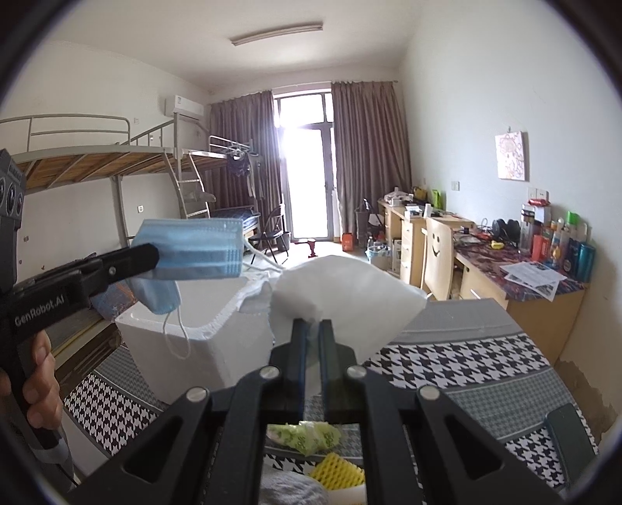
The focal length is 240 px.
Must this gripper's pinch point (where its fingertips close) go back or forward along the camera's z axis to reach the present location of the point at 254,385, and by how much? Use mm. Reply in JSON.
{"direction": "back", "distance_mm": 59}

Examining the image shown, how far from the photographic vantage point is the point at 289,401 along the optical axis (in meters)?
0.067

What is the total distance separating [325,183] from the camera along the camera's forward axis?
12.376 feet

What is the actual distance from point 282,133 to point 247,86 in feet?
3.832

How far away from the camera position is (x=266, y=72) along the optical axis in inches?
116.66

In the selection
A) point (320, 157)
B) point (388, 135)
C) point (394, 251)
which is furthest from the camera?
point (320, 157)

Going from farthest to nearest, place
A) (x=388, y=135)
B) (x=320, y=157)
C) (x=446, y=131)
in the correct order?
(x=320, y=157) > (x=388, y=135) > (x=446, y=131)

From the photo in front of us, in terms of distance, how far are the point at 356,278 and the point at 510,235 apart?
1289 mm

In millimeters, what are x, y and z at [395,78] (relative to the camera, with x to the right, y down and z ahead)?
(1382, -3070, 2848)

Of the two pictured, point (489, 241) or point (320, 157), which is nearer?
point (489, 241)

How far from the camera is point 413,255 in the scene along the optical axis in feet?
5.774

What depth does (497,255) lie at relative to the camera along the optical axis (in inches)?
31.91

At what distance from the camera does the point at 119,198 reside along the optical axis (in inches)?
75.47

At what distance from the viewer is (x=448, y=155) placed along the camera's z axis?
6.206 feet

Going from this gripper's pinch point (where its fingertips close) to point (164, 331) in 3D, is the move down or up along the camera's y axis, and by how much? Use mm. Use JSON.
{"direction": "down", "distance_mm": 36}

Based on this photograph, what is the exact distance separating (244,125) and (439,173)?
122.62 inches

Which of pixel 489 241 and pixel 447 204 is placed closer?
pixel 489 241

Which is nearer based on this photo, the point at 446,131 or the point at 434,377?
the point at 434,377

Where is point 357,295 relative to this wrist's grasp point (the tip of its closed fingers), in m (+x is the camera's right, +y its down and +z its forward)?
(0.024, -0.019, 0.002)

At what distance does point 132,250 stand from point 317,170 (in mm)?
3933

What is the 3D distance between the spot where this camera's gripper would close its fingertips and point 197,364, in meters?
0.164

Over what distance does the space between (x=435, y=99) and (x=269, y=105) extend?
2.639m

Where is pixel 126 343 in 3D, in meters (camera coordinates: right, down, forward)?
(-0.260, 0.110, 0.247)

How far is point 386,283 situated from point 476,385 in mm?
312

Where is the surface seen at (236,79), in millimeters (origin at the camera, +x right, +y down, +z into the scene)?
(-1299, -3192, 3022)

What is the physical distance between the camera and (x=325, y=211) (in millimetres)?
3932

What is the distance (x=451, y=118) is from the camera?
64.39 inches
